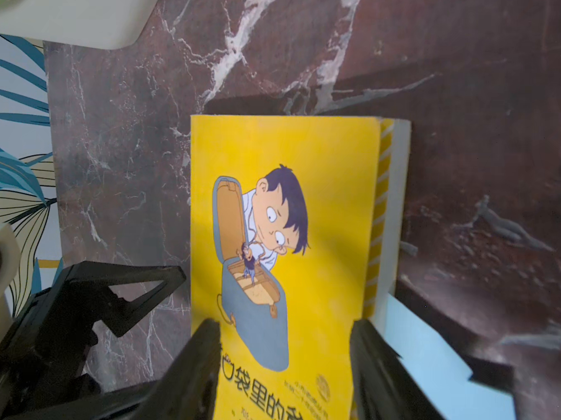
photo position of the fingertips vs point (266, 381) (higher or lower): higher
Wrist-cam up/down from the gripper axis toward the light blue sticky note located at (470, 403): down
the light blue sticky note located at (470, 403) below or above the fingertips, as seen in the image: below
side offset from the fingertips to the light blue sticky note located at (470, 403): 6.9 cm right
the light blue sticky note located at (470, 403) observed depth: 10.5 cm
